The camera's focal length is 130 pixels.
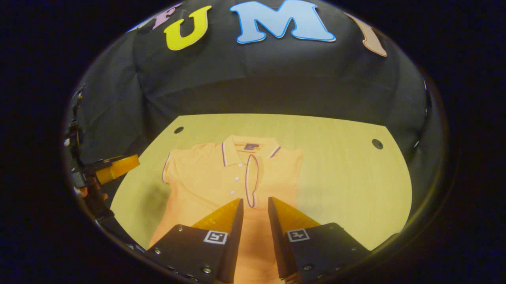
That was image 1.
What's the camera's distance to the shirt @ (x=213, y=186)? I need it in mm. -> Around 283 millimetres.
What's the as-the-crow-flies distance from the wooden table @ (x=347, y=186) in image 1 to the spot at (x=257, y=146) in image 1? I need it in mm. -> Best guess: 278 millimetres.
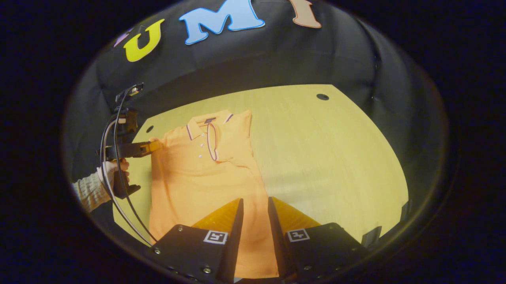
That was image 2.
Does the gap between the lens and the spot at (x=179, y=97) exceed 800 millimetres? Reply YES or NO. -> NO.
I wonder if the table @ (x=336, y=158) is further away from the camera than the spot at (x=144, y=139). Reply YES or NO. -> NO.
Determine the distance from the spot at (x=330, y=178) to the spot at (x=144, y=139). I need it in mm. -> Just about 763 millimetres.
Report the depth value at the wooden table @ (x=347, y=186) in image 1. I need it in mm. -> The wooden table @ (x=347, y=186) in image 1 sits about 221 millimetres away.
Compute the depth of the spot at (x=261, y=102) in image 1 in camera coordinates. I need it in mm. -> 499 millimetres from the camera.
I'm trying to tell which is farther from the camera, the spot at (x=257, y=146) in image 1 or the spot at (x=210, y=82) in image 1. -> The spot at (x=210, y=82) in image 1, I'd say.
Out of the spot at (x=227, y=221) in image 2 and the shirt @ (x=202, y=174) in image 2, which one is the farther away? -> The shirt @ (x=202, y=174) in image 2 is further away.
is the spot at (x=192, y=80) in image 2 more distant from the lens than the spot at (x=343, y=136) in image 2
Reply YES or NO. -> YES.
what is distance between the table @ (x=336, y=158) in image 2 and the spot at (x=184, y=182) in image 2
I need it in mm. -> Just about 359 millimetres.
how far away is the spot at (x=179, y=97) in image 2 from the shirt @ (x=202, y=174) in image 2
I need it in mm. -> Looks like 543 millimetres.
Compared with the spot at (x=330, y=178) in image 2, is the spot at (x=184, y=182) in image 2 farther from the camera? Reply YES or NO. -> YES.
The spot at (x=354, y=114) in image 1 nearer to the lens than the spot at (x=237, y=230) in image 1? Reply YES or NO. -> NO.
